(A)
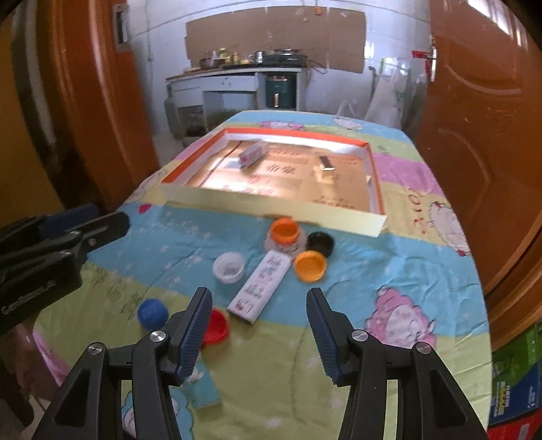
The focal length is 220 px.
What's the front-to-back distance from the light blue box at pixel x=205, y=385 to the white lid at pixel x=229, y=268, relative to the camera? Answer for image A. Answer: 87 mm
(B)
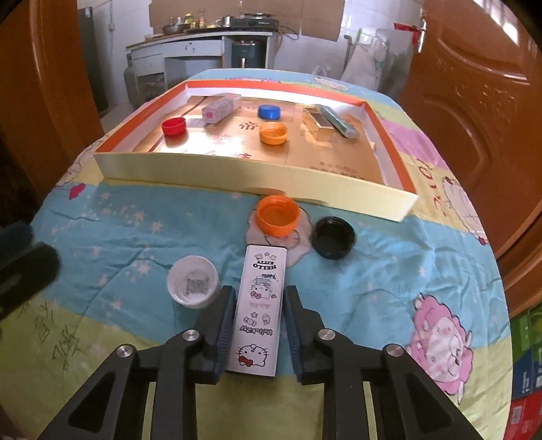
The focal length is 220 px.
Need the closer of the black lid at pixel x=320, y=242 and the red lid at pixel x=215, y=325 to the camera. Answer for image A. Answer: The red lid
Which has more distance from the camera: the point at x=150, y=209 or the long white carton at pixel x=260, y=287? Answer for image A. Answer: The point at x=150, y=209
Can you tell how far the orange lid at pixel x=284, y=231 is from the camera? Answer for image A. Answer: 251 mm
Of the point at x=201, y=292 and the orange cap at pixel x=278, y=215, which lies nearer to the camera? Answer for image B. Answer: The point at x=201, y=292
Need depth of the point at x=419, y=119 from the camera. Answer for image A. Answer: 1201 mm
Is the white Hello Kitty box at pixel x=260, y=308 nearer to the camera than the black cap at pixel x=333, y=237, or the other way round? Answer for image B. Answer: The white Hello Kitty box
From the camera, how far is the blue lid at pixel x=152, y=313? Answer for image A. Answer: 167 mm
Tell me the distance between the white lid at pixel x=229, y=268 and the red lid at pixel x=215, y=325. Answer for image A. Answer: 61 mm
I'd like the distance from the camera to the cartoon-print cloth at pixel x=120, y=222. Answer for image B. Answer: 151 mm
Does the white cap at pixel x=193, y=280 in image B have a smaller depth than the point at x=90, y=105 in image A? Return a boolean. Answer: True
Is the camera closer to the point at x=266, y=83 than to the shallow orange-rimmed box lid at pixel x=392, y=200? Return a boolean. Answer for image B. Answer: False
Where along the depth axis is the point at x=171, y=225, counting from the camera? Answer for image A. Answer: 269 mm
